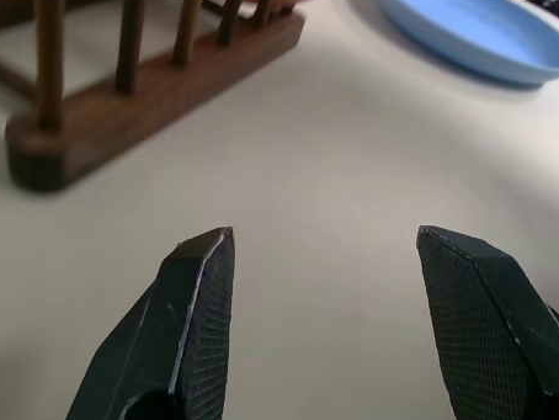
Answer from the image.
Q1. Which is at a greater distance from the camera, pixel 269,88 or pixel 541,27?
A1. pixel 541,27

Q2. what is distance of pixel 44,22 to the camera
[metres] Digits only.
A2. 0.139

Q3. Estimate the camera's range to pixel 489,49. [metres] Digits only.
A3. 0.359

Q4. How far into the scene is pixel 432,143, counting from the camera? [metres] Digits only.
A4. 0.281

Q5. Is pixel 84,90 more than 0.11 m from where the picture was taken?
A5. Yes

